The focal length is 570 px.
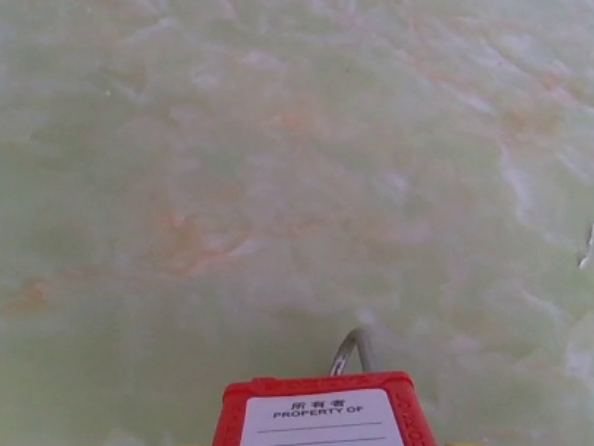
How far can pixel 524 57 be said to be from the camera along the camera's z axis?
0.29m

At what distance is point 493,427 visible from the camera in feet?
0.59

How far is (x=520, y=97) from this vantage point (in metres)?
0.28

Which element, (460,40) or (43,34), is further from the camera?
(460,40)

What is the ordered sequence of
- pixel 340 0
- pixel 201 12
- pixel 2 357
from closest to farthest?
pixel 2 357 < pixel 201 12 < pixel 340 0

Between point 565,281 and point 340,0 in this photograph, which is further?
point 340,0

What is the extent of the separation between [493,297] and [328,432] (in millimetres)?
134

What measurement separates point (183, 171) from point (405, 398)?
13.3 cm

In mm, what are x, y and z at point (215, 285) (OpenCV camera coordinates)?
(-27, 21, 188)

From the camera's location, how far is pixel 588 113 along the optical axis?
28.2 centimetres

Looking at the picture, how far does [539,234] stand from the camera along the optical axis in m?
0.23

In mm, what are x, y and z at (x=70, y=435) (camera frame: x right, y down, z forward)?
(-62, 58, 154)

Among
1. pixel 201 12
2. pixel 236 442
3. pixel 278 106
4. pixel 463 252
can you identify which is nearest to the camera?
pixel 236 442

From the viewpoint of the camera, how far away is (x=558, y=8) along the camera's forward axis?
329 millimetres

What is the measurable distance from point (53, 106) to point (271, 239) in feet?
0.31

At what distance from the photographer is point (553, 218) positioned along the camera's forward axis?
238 mm

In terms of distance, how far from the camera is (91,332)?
0.562ft

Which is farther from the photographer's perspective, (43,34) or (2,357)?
(43,34)

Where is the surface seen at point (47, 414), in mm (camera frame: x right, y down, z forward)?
(-69, 53, 156)

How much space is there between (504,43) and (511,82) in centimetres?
3.0

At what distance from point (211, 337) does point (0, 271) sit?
67 millimetres

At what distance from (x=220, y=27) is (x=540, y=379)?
195 millimetres

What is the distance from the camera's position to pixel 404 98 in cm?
25.8
